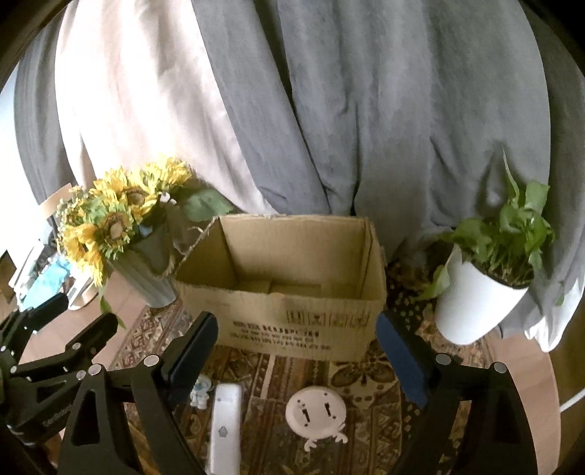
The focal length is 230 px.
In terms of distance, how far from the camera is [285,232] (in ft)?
1.104

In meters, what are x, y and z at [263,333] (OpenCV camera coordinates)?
(-0.040, 0.100, 0.258)

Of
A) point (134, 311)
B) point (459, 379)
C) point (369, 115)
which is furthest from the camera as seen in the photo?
point (134, 311)

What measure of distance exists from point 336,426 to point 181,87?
0.535m

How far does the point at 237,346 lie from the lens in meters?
0.306

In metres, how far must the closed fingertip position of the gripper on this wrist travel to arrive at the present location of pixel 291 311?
0.089

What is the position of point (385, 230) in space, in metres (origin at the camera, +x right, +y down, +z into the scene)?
(0.144, -0.033, 0.342)

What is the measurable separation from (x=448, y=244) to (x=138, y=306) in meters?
0.649

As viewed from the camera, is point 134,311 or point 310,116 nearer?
point 310,116

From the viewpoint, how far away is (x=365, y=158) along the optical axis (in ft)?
1.006

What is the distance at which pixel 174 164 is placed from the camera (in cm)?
33.1

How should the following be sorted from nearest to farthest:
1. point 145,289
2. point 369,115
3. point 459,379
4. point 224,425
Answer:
point 459,379 → point 224,425 → point 369,115 → point 145,289

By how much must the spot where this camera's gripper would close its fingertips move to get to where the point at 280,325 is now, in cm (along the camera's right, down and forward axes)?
(-1.8, 4.5, 10.8)

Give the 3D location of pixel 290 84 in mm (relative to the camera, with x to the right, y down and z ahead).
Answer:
(-8, -233, 253)

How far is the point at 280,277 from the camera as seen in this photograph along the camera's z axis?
0.402m

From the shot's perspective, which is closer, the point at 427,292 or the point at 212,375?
the point at 427,292

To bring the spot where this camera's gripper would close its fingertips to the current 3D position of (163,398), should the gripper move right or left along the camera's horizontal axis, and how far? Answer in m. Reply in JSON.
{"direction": "left", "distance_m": 0.043}

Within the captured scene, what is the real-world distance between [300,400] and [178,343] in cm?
20.7

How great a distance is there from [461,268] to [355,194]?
0.205 meters

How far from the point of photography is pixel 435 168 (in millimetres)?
322

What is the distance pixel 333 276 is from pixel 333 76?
1.018ft

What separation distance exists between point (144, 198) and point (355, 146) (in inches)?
12.93

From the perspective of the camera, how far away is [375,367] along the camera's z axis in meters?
0.277

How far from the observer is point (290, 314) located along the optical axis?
0.719ft

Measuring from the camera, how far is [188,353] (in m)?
0.075

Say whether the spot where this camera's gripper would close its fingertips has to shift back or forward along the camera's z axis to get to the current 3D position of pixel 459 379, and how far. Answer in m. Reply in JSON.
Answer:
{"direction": "back", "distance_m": 0.076}

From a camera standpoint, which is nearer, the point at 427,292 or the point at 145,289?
the point at 427,292
